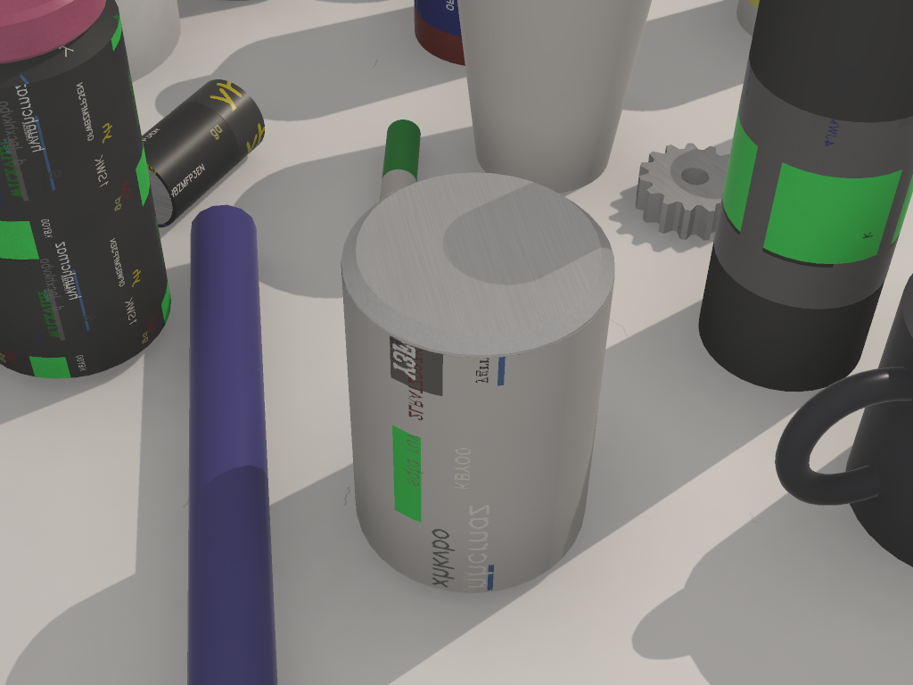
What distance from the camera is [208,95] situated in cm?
54.8

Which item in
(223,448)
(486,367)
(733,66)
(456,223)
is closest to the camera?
(486,367)

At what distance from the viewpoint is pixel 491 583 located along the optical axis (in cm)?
41.0

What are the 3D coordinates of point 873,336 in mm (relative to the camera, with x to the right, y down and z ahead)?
(154, -2, 501)

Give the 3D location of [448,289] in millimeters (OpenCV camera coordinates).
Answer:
(-2, -14, 352)

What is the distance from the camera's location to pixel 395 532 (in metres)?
0.404

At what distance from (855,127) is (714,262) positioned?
0.086 metres

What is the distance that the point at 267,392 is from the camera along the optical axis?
18.76 inches

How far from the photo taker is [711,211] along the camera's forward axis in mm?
529

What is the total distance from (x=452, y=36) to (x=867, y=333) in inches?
9.58

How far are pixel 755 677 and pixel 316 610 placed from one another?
0.132 meters

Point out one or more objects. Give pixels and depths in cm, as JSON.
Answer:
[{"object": "battery", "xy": [400, 157], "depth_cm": 55.2}, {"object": "gear", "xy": [682, 190], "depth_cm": 53.8}]

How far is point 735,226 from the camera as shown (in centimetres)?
45.1

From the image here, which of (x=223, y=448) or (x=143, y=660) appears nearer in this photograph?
(x=143, y=660)

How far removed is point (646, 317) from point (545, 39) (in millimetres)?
109

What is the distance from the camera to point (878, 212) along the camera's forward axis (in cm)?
42.6

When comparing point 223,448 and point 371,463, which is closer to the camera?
point 371,463

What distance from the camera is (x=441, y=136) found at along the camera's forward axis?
0.587 meters
